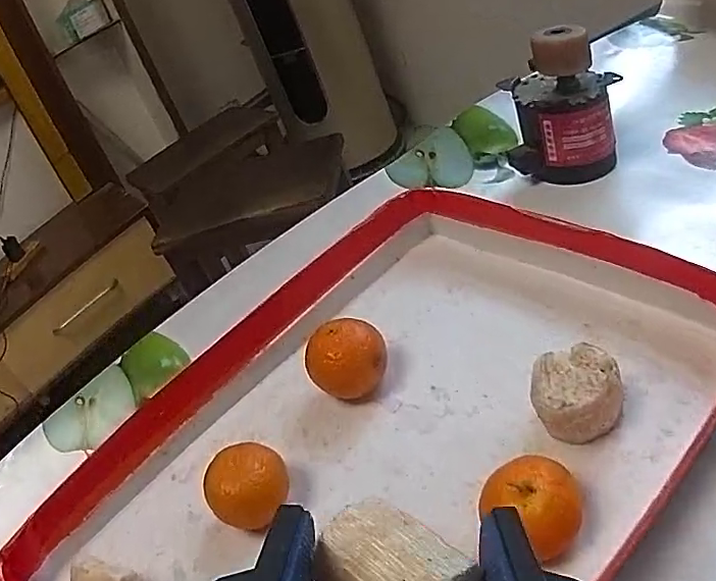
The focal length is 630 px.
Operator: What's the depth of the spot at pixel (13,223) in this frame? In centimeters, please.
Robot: 187
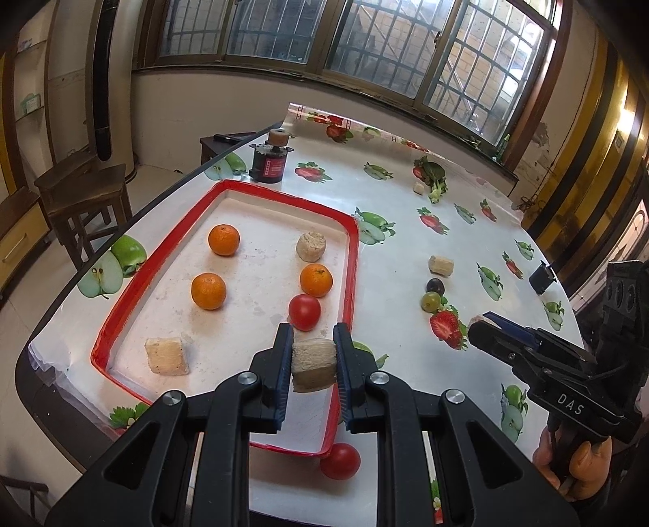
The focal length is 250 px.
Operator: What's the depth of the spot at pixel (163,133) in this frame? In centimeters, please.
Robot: 144
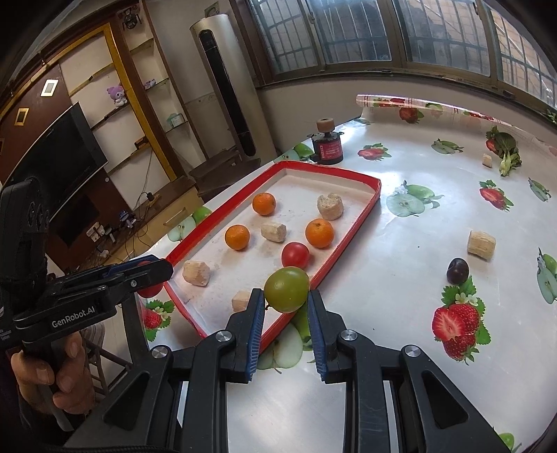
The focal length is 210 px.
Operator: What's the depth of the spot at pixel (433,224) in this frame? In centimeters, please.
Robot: 23
